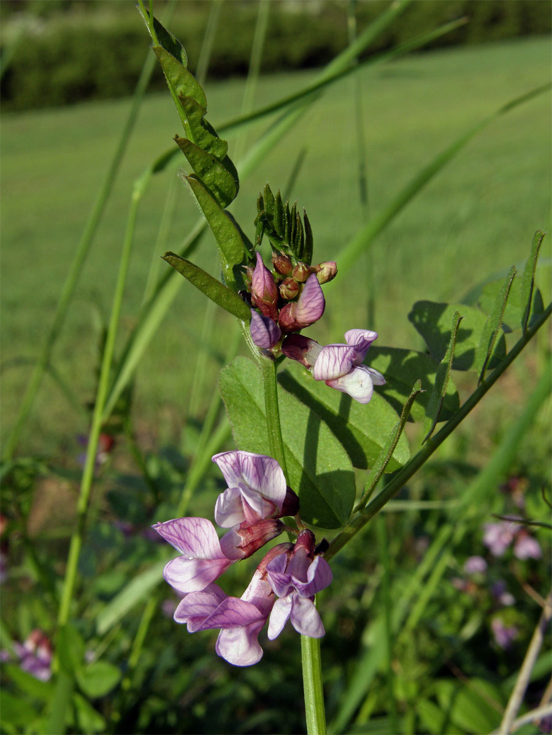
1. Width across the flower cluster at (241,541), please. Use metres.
0.018
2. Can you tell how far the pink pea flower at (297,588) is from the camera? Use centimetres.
11.5
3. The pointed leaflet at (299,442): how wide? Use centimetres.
1.2
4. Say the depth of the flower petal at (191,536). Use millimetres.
120
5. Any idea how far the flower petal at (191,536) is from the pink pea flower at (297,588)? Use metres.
0.014
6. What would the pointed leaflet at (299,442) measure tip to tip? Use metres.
0.025
